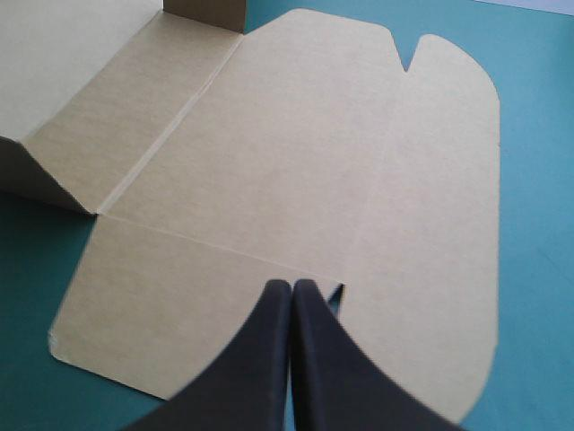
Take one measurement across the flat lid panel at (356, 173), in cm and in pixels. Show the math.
Physical size: about 29.8 cm
Endpoints: (211, 86), (497, 259)
Size in pixels = sqrt((497 - 211)^2 + (259 - 86)^2) = 334 px
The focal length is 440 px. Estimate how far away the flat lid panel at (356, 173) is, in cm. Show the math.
Depth = focal length * physical size / size in pixels = 440 * 29.8 / 334 = 39.3 cm
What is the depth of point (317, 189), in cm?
35.5
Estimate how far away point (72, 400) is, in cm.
23.3
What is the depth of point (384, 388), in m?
0.071
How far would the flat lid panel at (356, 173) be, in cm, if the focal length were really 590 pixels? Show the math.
Depth = focal length * physical size / size in pixels = 590 * 29.8 / 334 = 52.6 cm
